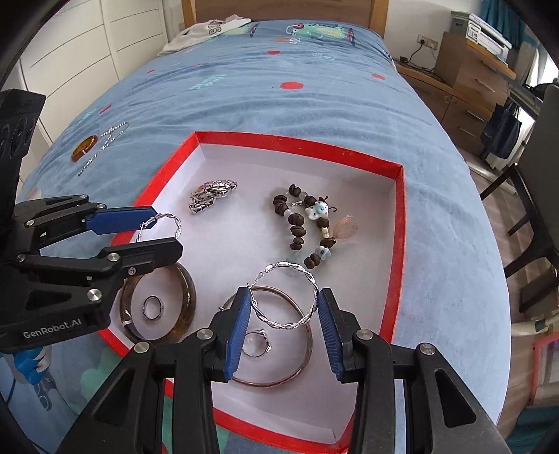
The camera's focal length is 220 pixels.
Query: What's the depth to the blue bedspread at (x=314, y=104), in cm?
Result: 27.6 centimetres
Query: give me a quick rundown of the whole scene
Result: Black robot grippers are working over a tray of jewellery sitting on a bed. One in front is holding a twisted silver bangle, and another at the left also has a ring-shaped piece at its fingertips. Wooden cabinets and a dark chair are off to the right.
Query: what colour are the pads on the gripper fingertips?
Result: The fingertip pads are blue.
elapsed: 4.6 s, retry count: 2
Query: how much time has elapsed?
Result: 4.6 s
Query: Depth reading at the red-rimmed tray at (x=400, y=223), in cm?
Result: 12.9 centimetres
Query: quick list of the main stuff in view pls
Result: gripper, tray, bracelets, rings, bed, cabinets, printer-like machine, dark chair
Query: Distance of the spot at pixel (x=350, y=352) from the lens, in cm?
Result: 6.7 centimetres
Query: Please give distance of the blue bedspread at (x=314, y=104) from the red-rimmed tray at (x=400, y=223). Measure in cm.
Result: 24.2 centimetres
